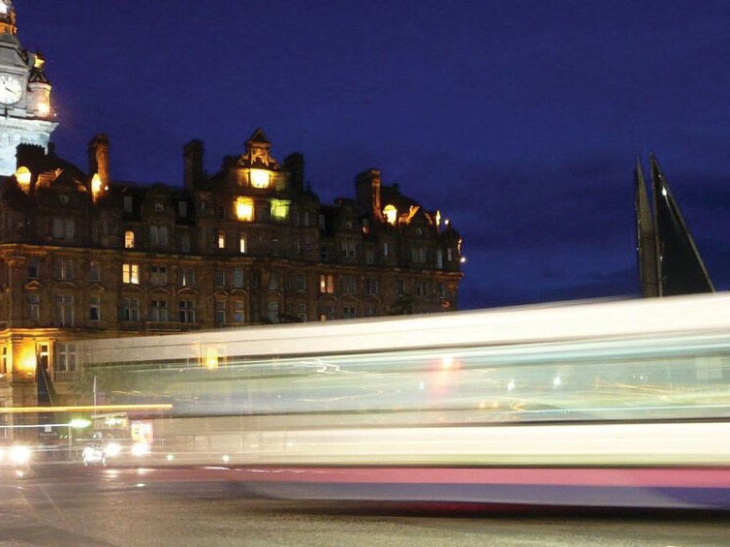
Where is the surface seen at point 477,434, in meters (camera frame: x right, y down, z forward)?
(1.49, 2.13, 14.40)

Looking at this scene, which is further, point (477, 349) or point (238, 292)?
point (238, 292)

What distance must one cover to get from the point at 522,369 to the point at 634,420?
1633 millimetres

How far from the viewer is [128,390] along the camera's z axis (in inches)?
718

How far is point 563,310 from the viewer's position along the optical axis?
47.5ft

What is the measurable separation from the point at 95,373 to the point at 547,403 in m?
8.69

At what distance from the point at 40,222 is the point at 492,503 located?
64.7m

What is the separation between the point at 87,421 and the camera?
5253cm

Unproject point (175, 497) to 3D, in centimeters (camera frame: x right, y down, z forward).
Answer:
(-360, 427, 2079)

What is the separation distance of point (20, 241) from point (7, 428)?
41.1 feet

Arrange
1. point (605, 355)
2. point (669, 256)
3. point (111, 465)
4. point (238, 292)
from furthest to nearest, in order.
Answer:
point (238, 292) → point (669, 256) → point (111, 465) → point (605, 355)

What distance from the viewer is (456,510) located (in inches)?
655

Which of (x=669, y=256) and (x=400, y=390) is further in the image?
(x=669, y=256)

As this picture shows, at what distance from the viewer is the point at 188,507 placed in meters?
18.5

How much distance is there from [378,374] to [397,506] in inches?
126

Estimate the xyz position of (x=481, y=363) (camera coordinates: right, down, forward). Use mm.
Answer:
(1565, 1213, 14618)

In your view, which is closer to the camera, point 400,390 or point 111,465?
point 400,390

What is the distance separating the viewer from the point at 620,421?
13561mm

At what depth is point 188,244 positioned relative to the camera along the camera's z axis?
79460 mm

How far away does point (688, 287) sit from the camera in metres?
44.6

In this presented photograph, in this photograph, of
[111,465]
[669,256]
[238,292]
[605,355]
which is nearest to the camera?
[605,355]

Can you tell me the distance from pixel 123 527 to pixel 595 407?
6864 mm

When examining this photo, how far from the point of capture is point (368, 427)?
15142 mm
